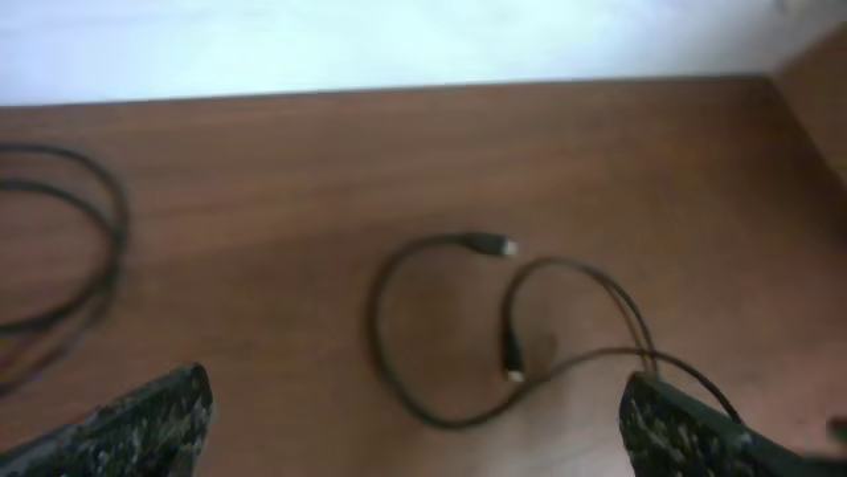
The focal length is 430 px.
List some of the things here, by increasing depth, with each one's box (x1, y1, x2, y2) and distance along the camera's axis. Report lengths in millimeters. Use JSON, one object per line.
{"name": "black USB cable", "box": [0, 143, 130, 396], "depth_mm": 309}
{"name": "black USB cable", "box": [365, 232, 742, 431], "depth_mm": 431}

